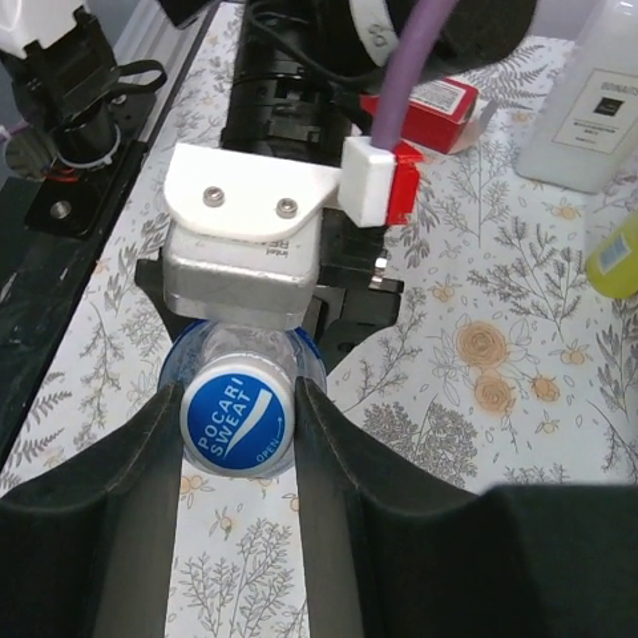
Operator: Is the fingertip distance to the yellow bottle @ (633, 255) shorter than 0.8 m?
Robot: yes
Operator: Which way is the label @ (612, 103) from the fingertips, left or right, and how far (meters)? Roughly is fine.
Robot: It's 0.27 m to the right.
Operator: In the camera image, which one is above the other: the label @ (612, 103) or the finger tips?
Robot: The label @ (612, 103) appears above the finger tips in the camera image.
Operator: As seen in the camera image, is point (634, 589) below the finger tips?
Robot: Yes.
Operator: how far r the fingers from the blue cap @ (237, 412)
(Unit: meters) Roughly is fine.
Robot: Something like 0.02 m.
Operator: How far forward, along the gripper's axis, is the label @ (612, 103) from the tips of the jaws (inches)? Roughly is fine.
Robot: 12 in along the approach axis.
